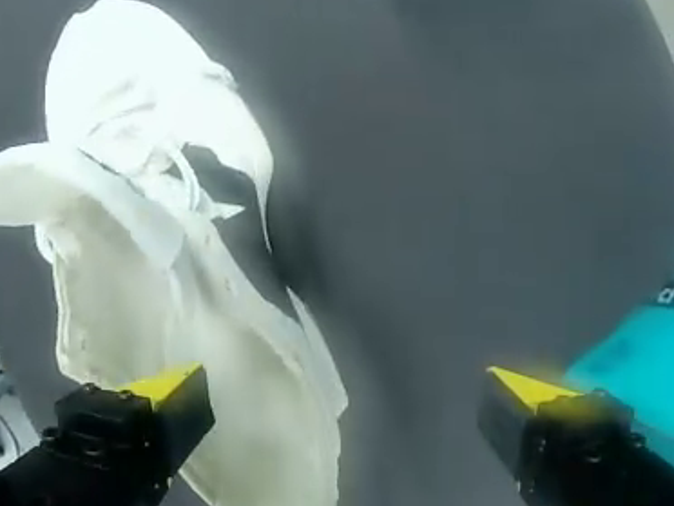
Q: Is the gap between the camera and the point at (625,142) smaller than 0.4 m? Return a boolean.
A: true
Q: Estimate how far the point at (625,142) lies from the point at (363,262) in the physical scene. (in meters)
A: approx 0.259 m
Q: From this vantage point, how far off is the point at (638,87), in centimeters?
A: The camera is 25.5 cm from the point at (638,87).
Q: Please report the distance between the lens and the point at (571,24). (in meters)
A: The camera is 0.239 m from the point at (571,24).
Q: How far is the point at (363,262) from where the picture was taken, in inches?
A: Roughly 9.0 in.
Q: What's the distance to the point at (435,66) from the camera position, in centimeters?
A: 22.5 cm from the camera.
